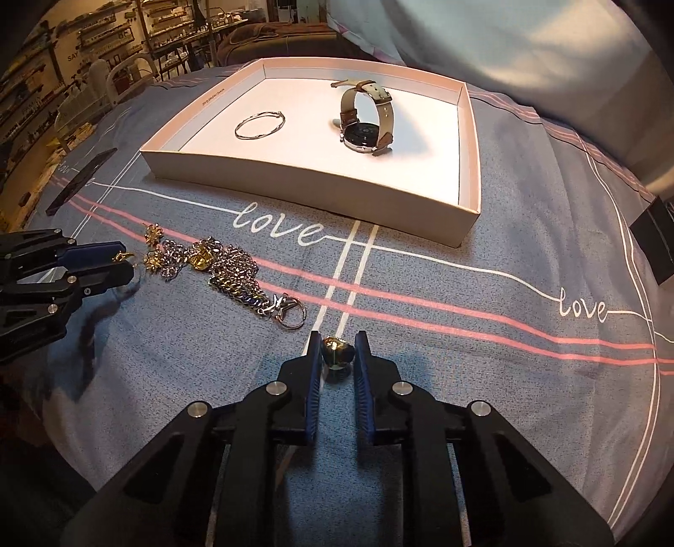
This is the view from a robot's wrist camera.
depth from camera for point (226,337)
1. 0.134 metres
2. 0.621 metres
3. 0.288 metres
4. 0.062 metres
1.
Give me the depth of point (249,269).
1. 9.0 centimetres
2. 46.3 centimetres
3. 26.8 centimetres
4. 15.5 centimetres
4.
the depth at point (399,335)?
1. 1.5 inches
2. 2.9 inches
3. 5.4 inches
3.
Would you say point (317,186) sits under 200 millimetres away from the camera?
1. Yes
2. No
1.
